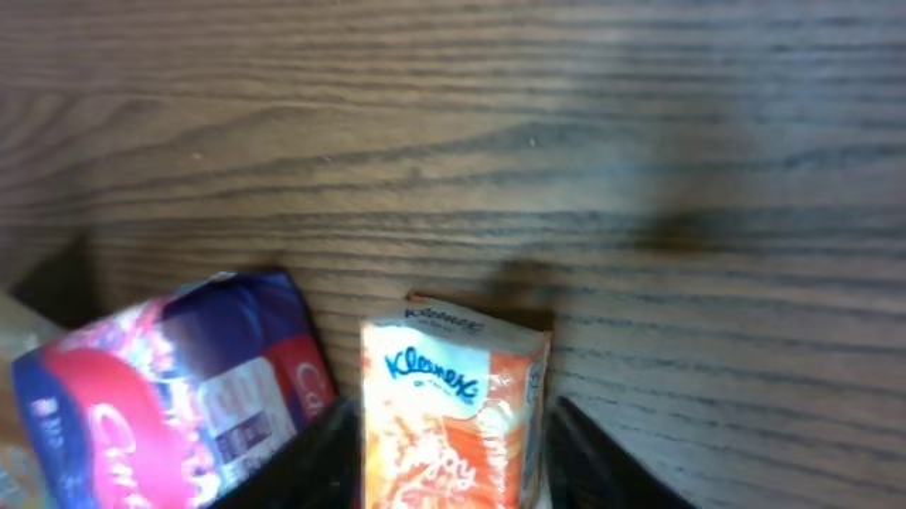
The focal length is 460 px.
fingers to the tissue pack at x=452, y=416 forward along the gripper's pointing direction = 23 millimeters
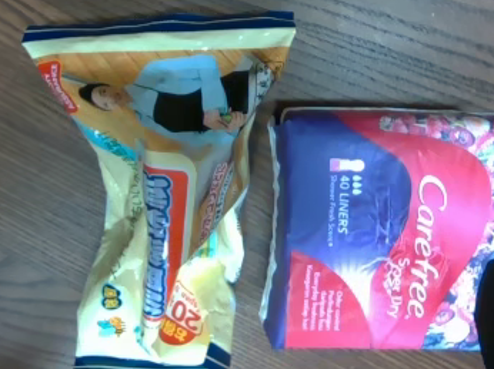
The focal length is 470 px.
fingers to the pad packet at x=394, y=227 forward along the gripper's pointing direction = 114 millimeters
